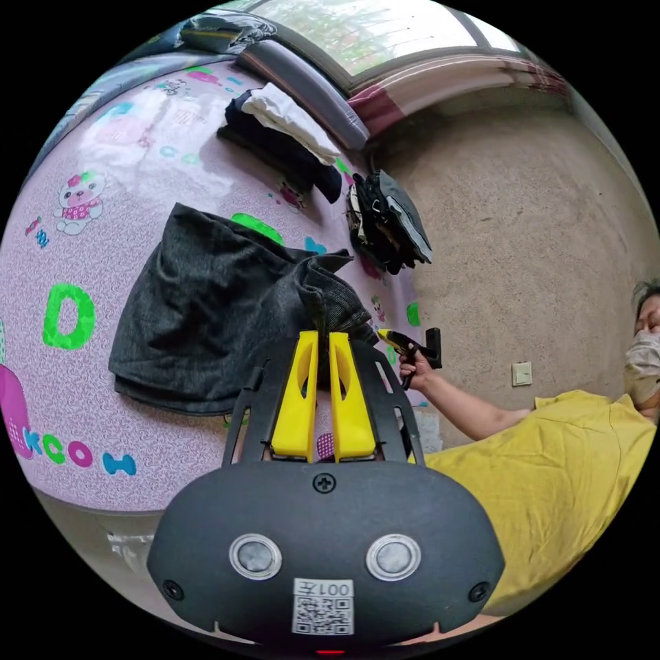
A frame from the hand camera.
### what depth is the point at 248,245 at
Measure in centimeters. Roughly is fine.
27cm

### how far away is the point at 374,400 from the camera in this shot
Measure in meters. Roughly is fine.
0.08m

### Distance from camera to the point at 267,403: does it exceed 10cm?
Nope

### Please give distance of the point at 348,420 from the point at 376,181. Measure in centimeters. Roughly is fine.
74cm

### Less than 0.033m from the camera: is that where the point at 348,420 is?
Nope

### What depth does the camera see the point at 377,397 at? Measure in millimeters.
82mm

